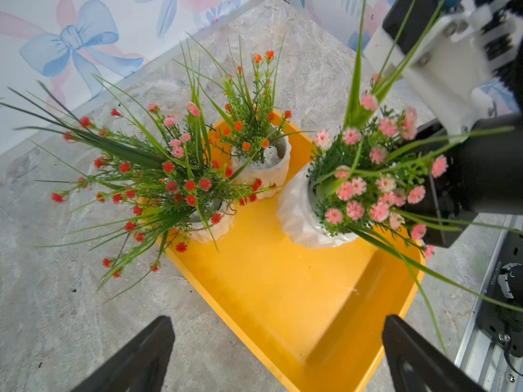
Please tell me how far I should go up or down in the tool frame to center on the red-flowered potted gypsophila @ (x=256, y=143).

Up 2.8 cm.

How far do the fingertips need to slide left or right to match up with the white faceted pot @ (x=301, y=226)?

Right 2.4 cm.

Could you work out how far sideways the hand needs to shift to line up with the red-flowered potted gypsophila @ (x=256, y=143)?

Left 2.6 cm.

